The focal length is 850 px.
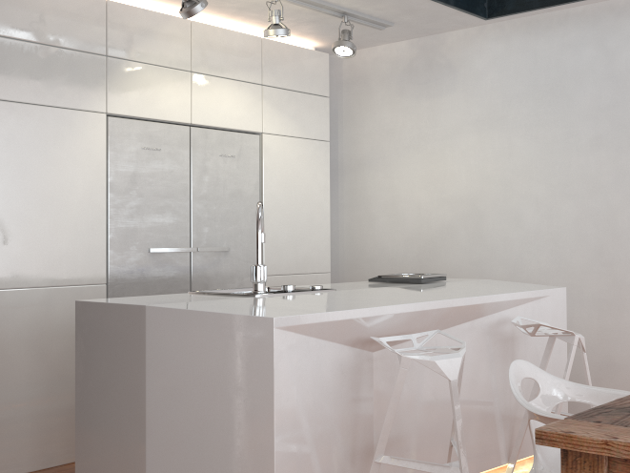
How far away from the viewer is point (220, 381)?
9.71ft

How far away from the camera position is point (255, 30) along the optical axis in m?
5.53

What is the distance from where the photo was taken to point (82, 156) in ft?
14.9

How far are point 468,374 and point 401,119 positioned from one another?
2.44 metres

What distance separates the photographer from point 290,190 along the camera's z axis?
5.63 meters

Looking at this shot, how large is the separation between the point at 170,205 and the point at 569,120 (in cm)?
240

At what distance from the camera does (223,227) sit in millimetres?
5228

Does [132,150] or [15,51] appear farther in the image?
[132,150]

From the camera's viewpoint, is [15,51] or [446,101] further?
[446,101]

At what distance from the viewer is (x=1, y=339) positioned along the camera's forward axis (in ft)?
13.8

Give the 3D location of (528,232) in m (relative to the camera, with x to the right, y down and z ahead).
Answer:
(1.31, -0.03, 5.11)

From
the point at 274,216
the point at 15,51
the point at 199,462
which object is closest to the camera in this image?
the point at 199,462

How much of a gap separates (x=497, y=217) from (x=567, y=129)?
0.71 meters

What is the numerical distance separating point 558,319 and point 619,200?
0.87m

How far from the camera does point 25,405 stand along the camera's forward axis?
4.30m

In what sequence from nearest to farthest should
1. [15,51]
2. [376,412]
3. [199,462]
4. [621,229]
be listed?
[199,462] → [376,412] → [15,51] → [621,229]

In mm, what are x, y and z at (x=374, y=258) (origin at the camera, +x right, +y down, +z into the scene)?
(419, 158, 5967)

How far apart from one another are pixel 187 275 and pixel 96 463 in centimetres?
184

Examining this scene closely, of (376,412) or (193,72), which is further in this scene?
(193,72)

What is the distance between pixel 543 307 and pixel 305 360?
1.71 metres

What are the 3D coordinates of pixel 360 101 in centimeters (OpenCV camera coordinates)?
(33, -97, 605)

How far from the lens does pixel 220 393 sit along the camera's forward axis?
2959 millimetres

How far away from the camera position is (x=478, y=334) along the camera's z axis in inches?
153
